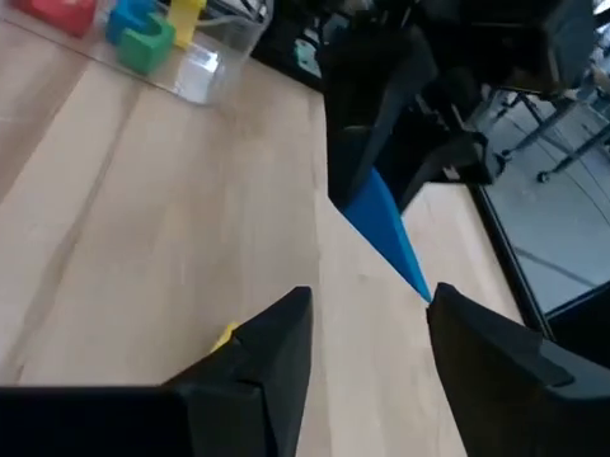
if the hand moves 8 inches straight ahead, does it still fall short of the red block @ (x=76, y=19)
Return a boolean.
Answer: true
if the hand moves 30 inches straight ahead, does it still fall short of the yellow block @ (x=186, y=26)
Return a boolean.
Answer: false
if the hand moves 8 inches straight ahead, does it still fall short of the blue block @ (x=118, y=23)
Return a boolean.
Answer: true
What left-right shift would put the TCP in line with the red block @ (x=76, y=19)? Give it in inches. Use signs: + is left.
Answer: +9.8
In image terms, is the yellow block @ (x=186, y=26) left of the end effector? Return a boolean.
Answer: true
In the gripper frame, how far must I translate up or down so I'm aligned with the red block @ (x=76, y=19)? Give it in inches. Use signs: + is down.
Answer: -4.1
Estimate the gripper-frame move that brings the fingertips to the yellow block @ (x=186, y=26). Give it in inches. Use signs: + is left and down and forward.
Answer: +6.4, -4.1, +14.6
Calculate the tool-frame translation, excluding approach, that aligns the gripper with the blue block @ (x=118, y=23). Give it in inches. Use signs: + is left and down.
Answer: +8.4, -4.0
